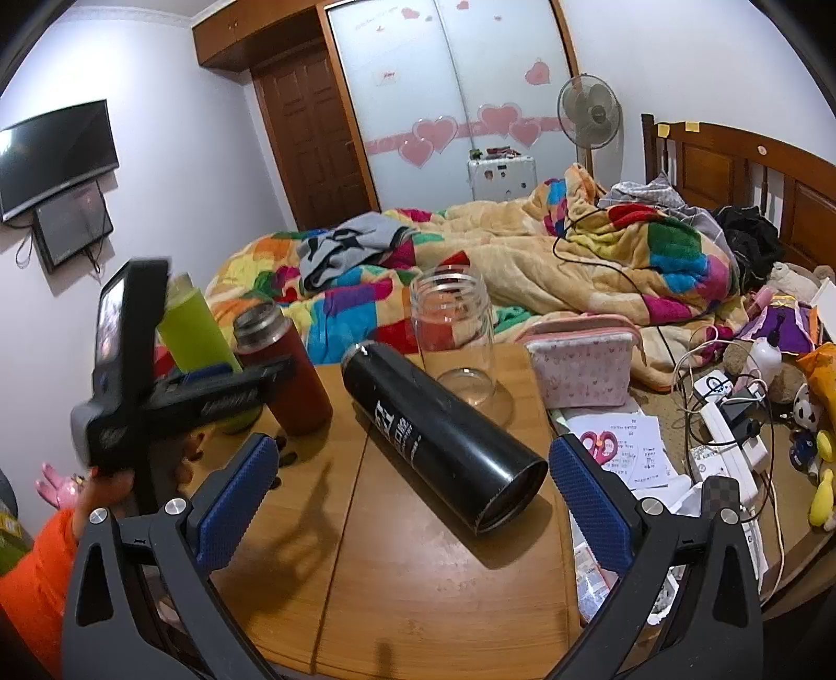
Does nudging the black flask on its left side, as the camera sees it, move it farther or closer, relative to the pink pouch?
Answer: Closer
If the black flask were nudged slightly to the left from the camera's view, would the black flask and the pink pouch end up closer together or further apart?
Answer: Further apart
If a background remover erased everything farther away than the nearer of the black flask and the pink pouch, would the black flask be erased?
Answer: No
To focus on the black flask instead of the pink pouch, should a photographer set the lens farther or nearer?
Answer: Nearer
